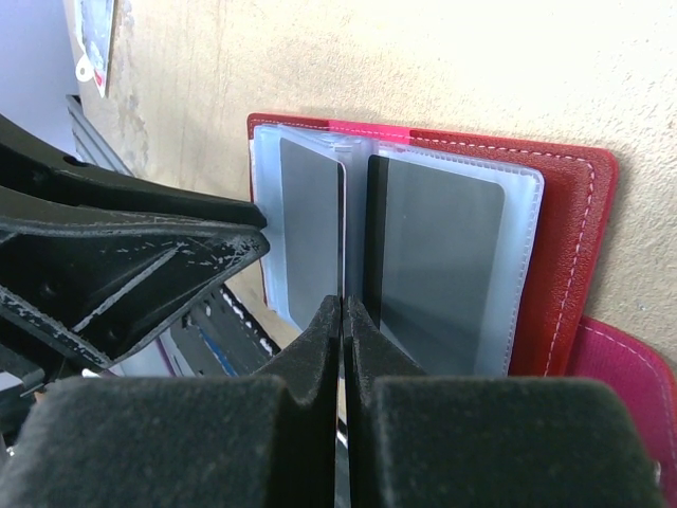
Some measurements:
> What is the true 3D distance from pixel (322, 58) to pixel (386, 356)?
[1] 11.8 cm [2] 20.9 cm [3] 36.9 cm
[1]
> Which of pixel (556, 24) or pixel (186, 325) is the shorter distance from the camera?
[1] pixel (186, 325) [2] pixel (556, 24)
[2]
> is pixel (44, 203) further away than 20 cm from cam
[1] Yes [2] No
[2]
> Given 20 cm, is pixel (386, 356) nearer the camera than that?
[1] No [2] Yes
[2]
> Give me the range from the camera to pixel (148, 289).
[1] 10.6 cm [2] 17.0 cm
[2]
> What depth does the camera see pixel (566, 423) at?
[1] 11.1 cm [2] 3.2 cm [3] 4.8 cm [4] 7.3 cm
[2]
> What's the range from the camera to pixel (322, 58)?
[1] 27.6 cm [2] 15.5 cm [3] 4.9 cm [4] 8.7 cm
[2]
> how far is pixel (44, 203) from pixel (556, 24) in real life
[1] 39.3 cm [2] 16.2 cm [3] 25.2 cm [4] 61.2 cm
[2]
